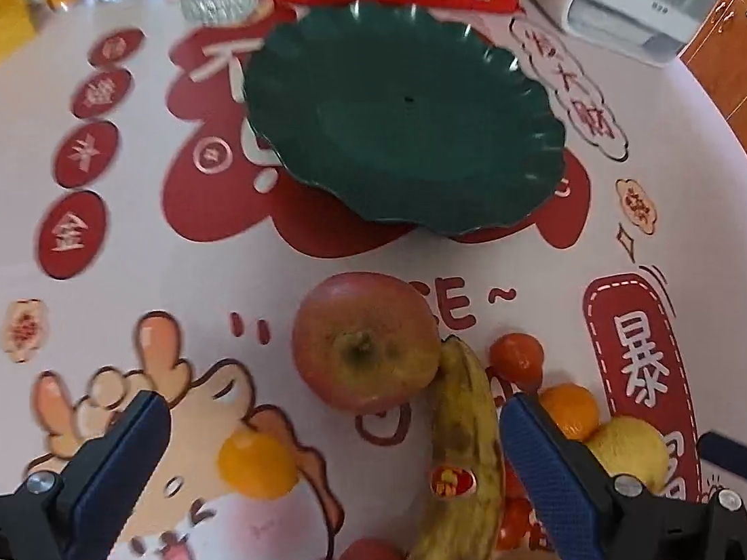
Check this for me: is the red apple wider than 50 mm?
yes
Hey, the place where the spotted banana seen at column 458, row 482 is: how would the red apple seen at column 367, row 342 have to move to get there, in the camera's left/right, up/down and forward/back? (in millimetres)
right: 41 mm, then down: 63 mm, then back: 4 mm
